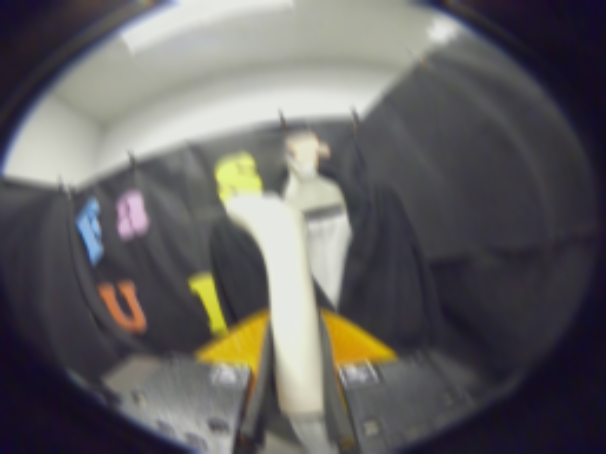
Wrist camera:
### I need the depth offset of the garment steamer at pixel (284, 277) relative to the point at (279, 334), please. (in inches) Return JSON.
{"value_in": 0.8}

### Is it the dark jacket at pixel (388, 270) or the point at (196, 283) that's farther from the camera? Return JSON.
{"value": "point at (196, 283)"}

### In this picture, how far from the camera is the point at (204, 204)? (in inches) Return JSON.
{"value_in": 29.4}

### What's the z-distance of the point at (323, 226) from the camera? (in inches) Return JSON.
{"value_in": 13.8}

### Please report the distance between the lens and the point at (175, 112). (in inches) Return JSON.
{"value_in": 29.7}

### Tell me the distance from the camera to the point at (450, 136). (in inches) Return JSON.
{"value_in": 16.6}

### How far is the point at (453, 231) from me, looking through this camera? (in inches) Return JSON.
{"value_in": 19.7}

